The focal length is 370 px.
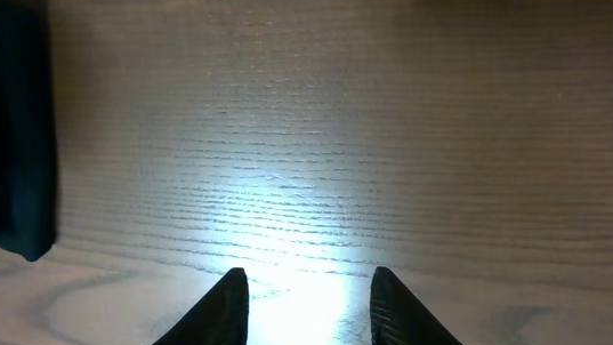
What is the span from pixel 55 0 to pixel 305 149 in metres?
0.169

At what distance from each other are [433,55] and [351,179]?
0.083 metres

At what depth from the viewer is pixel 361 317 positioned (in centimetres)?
24.8

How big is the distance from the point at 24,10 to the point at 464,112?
0.261m

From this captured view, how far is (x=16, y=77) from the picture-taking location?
21.7 centimetres

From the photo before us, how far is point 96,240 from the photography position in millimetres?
255

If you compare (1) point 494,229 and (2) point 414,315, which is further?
(1) point 494,229

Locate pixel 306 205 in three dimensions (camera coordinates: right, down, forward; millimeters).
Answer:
(0, 20, 230)

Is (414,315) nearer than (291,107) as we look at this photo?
Yes

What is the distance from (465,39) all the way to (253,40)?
0.114 m

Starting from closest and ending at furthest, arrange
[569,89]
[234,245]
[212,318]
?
[212,318]
[569,89]
[234,245]

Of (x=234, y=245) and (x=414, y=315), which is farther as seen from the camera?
(x=234, y=245)

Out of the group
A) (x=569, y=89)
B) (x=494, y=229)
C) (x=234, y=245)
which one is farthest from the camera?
(x=234, y=245)

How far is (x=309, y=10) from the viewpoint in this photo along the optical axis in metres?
0.197

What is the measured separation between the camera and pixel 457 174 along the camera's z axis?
21.3 centimetres

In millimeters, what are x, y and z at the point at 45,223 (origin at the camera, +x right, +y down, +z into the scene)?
(-176, 34, 250)

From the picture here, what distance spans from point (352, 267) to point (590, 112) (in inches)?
6.32

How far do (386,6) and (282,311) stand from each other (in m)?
0.201

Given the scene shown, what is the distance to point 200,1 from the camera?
0.202m

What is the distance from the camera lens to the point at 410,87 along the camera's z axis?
0.202 m

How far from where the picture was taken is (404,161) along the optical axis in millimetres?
215

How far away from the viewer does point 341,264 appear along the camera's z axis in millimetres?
238

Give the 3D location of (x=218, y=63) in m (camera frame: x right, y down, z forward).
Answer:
(-0.050, -0.063, 0.211)
